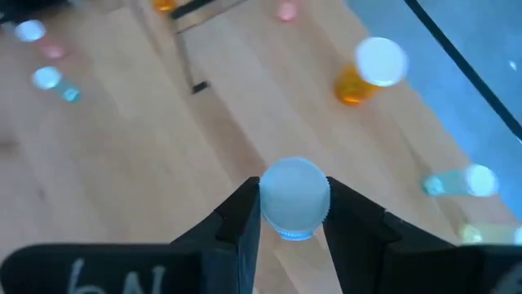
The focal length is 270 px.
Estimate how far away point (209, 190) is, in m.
0.398
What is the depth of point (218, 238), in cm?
6.1
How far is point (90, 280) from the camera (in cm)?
3.6
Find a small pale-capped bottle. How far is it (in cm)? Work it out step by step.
Location: (294, 199)
Edges: (295, 157), (295, 240)
Span in pixels = 240 − 157 = 83 px
Physical span ≈ 3.0 cm
Depth = focal length × physical span / span in pixels = 270 × 3.0 / 83 = 9.8 cm
